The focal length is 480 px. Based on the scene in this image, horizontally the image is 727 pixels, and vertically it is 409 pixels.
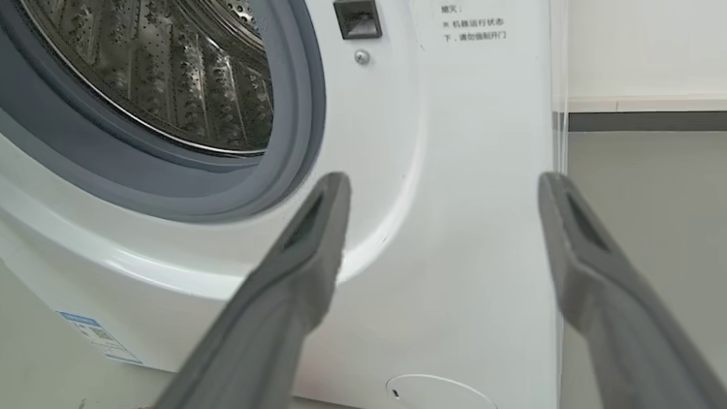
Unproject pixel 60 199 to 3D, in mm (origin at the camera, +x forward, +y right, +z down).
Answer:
(492, -284, -7)

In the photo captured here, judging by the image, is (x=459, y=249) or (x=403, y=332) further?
(x=403, y=332)

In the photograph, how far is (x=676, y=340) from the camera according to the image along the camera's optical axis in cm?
6.6

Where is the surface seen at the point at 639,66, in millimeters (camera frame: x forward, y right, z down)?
(746, 474, -238)

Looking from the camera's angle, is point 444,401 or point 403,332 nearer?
point 403,332

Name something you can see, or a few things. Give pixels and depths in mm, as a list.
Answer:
- perforated steel drum (138,30): 644 mm

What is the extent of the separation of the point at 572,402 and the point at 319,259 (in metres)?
0.55

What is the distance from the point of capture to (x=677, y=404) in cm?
5.9

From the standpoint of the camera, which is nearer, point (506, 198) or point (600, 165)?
point (506, 198)

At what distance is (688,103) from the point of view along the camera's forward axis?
743 mm

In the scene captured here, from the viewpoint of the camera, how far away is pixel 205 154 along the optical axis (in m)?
0.50

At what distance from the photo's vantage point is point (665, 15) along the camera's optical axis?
0.67 metres

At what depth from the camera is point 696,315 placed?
55.6cm

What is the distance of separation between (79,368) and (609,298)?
86.7cm

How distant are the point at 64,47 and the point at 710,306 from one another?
78.8cm

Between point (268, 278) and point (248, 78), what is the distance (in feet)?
2.17

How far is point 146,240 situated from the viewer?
49.2 cm

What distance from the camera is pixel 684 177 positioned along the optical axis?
2.353 ft
